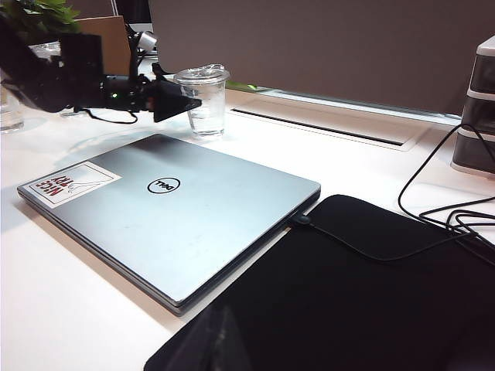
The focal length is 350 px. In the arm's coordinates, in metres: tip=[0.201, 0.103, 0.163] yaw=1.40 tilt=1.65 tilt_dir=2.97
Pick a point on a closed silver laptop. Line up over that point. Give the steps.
Closed silver laptop: at (171, 209)
Where the gripper would land: below the picture
Offset right in the picture ≈ -0.087 m
Offset up in the picture ≈ 0.266 m
Picture right, in the arm's axes = (cos(yaw), sin(yaw)) = (cos(1.40), sin(1.40)) = (0.170, 0.985)
Picture up, in the arm's axes = (-sin(yaw), cos(yaw)) = (-0.985, 0.170)
Move = offset right × picture right + offset up × picture up = -0.087 × (0.170, 0.985) + 0.266 × (-0.985, 0.170) = (-0.277, -0.040) m
Target = tip + move = (0.201, 0.103) + (-0.277, -0.040) = (-0.076, 0.063) m
Distance to move = √((-0.277)² + (-0.040)²) = 0.280 m
Already lined up (within 0.02 m)? 0.280 ≥ 0.02, so no
